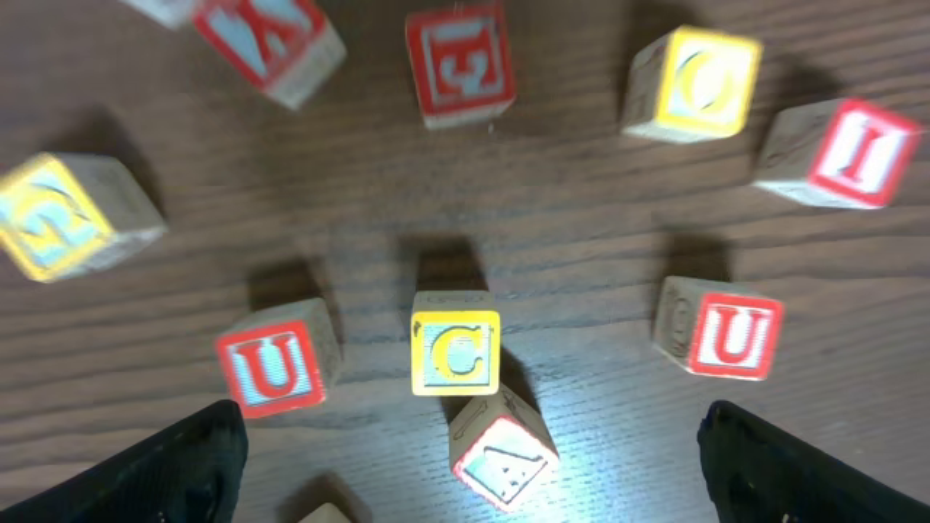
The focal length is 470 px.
[request] Approaching the red-faced cube at <457, 37> to sweep it apart from the yellow cube at <82, 220>: come at it from the left or right, in camera terms?
[reply] Left.
[request] If you had to nudge the yellow cube at <82, 220> into the gripper's reach, which direction, right or left, in the camera frame would you nudge it?
[reply] Right.
[request] Rotate this image 180 degrees: would the yellow-faced cube at <457, 318> then appear lower than the red-faced cube at <457, 37>?
[reply] No.
